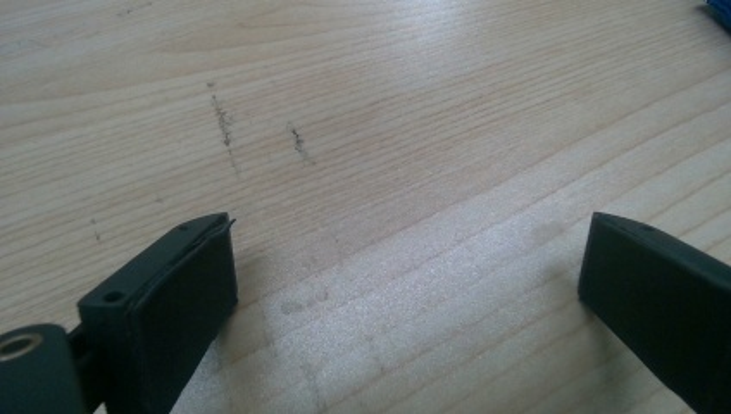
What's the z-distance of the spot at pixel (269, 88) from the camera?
13.0cm.
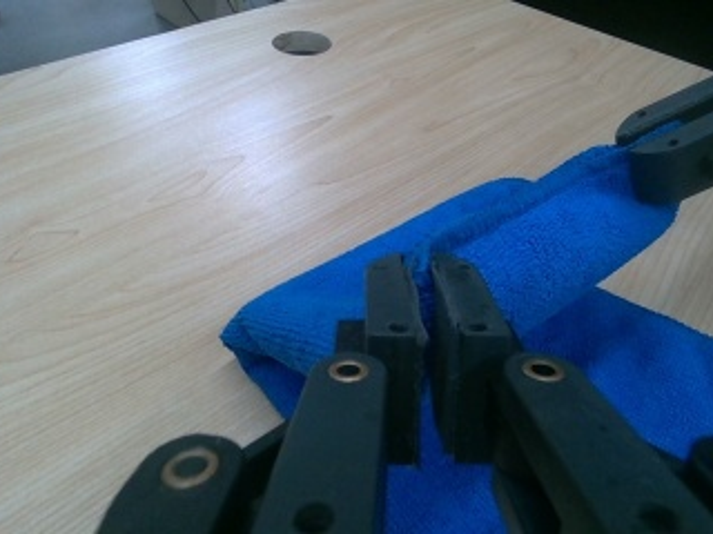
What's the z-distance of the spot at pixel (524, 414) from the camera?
6.0cm.
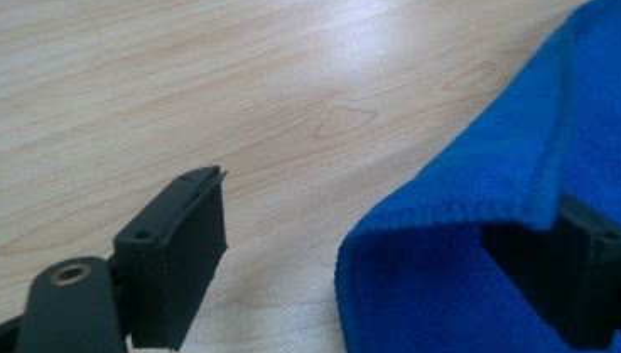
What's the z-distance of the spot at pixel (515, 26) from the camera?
20.3cm.
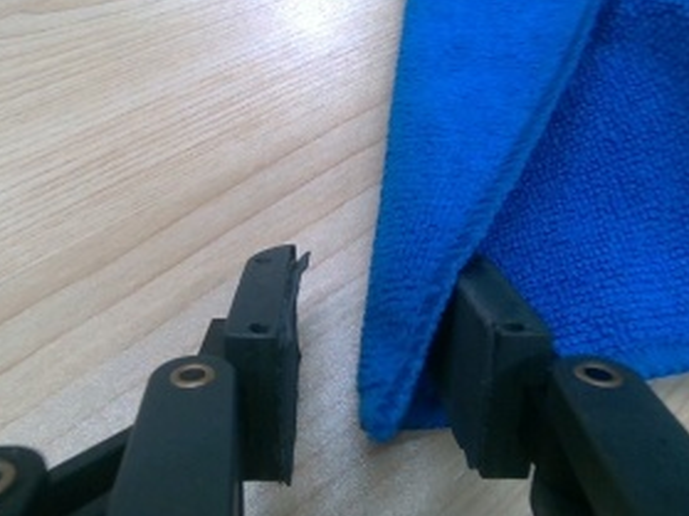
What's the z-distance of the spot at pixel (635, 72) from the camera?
13.6cm.
